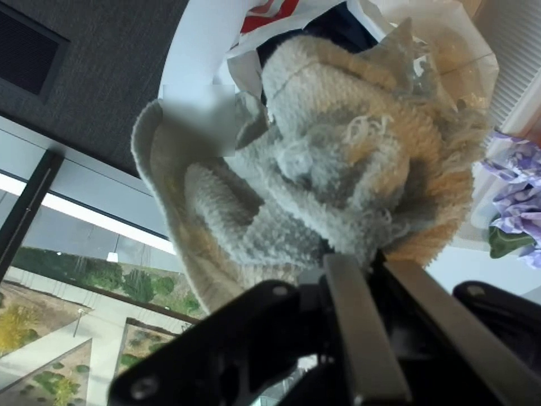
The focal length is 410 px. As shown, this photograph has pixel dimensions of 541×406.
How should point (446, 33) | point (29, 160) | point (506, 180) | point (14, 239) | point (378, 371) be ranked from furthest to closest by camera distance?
1. point (29, 160)
2. point (14, 239)
3. point (506, 180)
4. point (446, 33)
5. point (378, 371)

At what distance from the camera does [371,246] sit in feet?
0.424

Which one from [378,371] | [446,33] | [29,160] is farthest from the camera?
[29,160]

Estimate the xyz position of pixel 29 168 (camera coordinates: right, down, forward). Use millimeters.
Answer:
(-875, -126, 1512)

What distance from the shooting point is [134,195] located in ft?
5.465

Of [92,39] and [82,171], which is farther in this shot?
[82,171]

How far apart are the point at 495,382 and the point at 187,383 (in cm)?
5.6

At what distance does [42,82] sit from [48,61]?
7.8cm

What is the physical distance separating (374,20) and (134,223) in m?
1.522

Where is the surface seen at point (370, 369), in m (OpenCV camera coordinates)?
(0.019, 0.031, 0.076)

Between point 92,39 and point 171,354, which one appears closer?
point 171,354

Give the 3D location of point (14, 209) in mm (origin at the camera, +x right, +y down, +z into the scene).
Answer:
(-731, 19, 1188)

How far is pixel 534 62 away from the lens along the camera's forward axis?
466 mm

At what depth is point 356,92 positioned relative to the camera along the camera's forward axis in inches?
5.66

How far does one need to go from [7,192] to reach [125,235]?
468 millimetres

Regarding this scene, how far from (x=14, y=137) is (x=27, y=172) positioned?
0.466 feet

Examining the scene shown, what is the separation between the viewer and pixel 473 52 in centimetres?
40.3

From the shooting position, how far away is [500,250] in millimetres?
611

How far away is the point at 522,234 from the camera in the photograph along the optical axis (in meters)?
0.584

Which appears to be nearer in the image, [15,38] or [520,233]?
[520,233]

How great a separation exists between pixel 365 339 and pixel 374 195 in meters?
0.056

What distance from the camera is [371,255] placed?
12.9 centimetres

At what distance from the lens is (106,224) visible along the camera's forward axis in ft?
5.670
